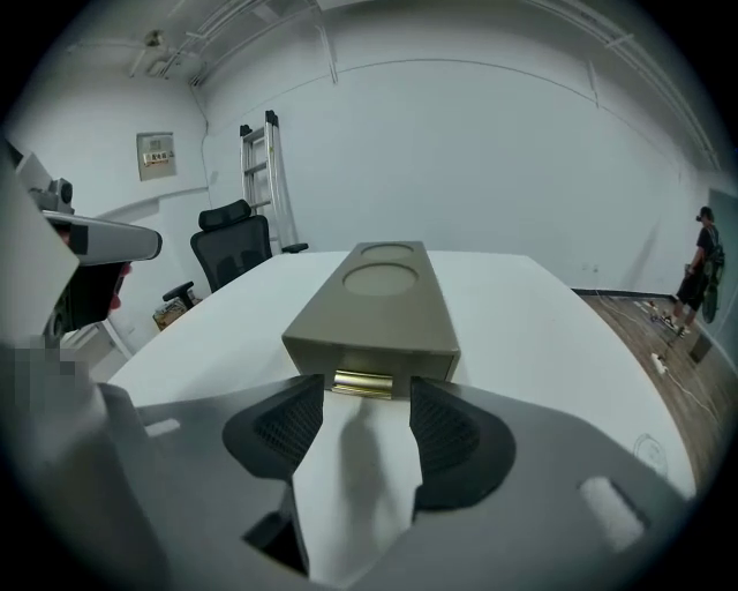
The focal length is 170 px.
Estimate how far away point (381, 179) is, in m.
1.354
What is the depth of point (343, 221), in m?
1.623
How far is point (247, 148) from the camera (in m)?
1.304
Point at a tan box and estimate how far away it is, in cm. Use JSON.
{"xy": [375, 306], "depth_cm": 13.9}
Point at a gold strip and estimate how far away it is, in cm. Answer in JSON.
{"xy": [364, 381], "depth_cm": 11.5}
